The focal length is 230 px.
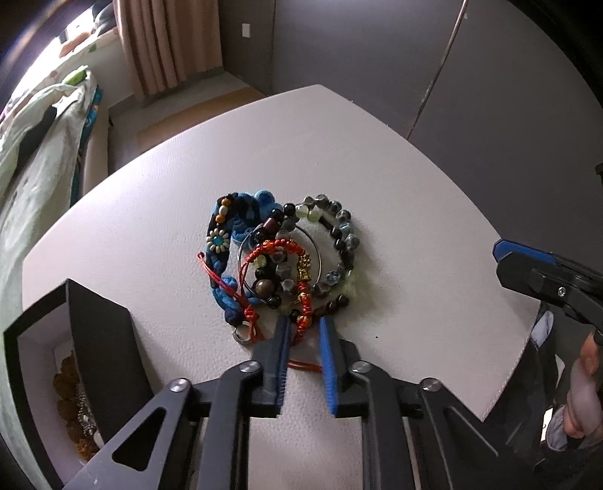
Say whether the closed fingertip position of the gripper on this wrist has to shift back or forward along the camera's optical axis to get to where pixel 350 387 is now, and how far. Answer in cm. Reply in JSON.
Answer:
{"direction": "back", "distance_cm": 5.9}

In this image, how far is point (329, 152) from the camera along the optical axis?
18.1 centimetres

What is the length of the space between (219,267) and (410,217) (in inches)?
5.44

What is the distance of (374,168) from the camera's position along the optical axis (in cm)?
17.8

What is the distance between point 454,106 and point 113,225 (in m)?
0.627

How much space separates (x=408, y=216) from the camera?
0.161m

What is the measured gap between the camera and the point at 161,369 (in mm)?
108

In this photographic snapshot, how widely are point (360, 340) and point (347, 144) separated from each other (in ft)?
0.536

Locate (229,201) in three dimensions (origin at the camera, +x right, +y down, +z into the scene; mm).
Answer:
(-42, -35, 125)

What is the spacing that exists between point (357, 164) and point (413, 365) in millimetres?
156

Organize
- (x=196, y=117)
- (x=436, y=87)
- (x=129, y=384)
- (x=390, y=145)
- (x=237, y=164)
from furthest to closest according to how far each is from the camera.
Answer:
(x=196, y=117) → (x=436, y=87) → (x=390, y=145) → (x=237, y=164) → (x=129, y=384)

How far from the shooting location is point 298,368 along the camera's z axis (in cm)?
11.5

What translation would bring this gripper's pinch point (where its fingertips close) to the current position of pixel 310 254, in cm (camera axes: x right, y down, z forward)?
(0.5, -3.9, 1.4)

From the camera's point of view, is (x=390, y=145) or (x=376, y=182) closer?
(x=376, y=182)

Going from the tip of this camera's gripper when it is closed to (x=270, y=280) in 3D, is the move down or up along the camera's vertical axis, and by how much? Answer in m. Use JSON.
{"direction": "up", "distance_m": 0.025}

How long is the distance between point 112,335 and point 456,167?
0.659 metres

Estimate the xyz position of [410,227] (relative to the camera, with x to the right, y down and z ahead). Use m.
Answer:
(0.079, -0.025, 0.157)

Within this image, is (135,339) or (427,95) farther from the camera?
(427,95)

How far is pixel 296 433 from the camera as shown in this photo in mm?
101

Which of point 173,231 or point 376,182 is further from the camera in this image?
point 376,182

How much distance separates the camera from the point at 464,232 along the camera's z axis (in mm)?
159

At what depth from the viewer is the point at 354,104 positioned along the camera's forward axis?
21.8 cm

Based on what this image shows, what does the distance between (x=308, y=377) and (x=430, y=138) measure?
0.604 m

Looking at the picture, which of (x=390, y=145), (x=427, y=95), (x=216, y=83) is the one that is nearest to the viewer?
(x=390, y=145)

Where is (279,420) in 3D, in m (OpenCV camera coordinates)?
(-0.013, 0.085, 0.104)

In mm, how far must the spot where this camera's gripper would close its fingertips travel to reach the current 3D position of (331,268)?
37

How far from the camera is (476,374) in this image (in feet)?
0.373
